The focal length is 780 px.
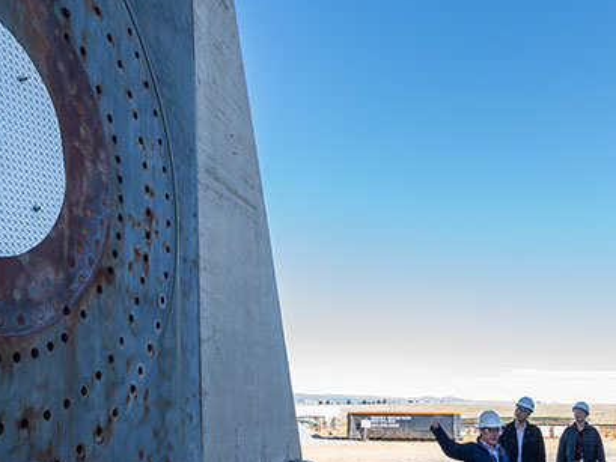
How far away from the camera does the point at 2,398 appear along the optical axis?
3.30m

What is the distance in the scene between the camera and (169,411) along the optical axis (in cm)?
482

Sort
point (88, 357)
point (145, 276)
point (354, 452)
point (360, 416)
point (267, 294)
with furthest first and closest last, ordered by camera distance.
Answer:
point (360, 416) > point (354, 452) > point (267, 294) > point (145, 276) > point (88, 357)

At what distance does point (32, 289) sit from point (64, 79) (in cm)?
121

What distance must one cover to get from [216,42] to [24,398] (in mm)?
3917

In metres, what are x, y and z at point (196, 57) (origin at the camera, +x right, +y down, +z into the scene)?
(-0.86, -1.32, 6.08)

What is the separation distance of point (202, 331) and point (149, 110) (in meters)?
1.56

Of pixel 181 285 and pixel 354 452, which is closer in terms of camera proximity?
pixel 181 285

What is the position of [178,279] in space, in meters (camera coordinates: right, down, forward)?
(-0.87, 0.32, 5.17)

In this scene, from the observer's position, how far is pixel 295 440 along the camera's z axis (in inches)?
291

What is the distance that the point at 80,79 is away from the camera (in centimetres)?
430

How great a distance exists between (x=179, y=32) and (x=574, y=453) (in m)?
6.45

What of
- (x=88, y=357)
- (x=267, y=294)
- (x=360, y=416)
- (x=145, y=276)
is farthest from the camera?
(x=360, y=416)

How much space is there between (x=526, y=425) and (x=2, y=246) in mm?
7224

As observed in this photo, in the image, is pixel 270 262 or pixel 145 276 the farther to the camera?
pixel 270 262

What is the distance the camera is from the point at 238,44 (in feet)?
23.5

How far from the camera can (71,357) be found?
3.83 m

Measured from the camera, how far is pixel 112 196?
4.47 meters

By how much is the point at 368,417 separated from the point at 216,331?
30.2m

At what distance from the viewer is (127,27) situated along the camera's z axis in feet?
16.1

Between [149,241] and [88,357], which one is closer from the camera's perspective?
[88,357]

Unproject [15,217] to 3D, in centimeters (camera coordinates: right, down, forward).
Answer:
(-134, -6, 353)

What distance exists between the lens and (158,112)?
17.0 feet
